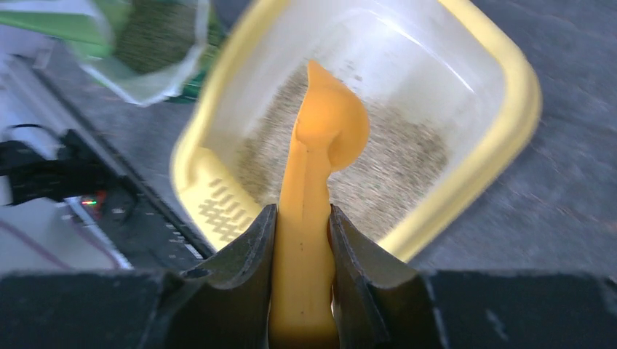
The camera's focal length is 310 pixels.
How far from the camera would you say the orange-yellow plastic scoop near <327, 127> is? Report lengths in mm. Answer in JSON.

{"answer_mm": 170}

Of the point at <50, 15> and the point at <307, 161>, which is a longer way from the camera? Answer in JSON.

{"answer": "point at <50, 15>"}

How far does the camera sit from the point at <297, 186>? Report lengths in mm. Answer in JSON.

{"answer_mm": 138}

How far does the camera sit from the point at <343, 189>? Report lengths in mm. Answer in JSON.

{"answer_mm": 406}

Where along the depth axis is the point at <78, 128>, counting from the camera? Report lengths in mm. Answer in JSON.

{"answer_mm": 561}

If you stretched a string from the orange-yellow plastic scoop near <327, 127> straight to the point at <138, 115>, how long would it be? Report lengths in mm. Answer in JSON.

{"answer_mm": 460}

